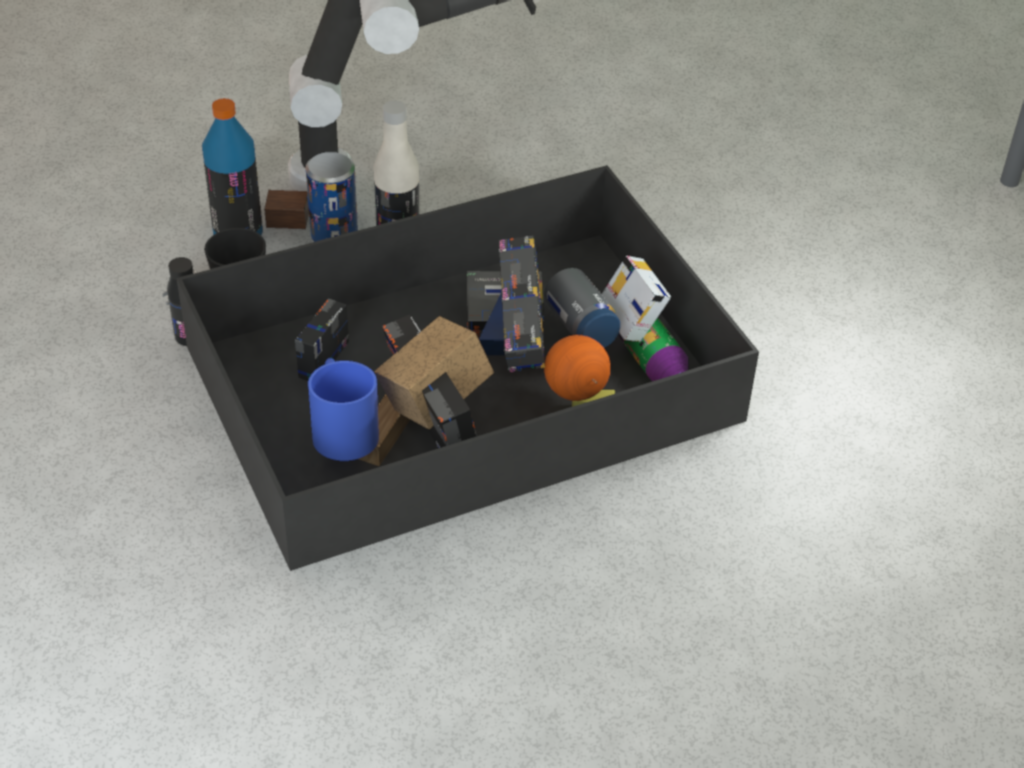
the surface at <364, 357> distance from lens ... 2.10m
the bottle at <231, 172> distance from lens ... 2.17m
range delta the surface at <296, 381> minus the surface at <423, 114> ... -0.42m
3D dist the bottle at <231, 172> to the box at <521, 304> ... 0.45m
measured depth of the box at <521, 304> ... 2.01m
